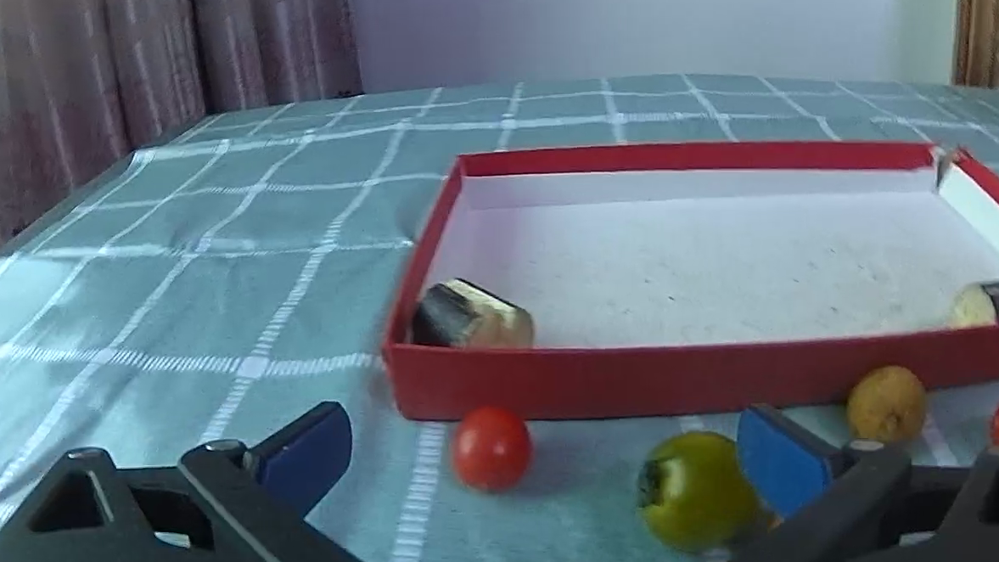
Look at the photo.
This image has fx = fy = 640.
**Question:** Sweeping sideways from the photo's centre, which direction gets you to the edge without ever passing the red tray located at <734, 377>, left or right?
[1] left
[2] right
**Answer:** 1

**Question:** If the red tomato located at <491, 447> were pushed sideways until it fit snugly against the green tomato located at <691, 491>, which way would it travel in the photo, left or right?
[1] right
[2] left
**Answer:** 1

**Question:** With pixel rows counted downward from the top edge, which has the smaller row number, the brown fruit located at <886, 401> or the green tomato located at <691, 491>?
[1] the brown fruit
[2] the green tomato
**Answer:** 1

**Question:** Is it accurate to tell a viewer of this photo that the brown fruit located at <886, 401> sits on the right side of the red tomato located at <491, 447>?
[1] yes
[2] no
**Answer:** 1

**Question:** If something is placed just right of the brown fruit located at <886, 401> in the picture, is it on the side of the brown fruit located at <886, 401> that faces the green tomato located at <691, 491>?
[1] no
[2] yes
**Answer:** 1

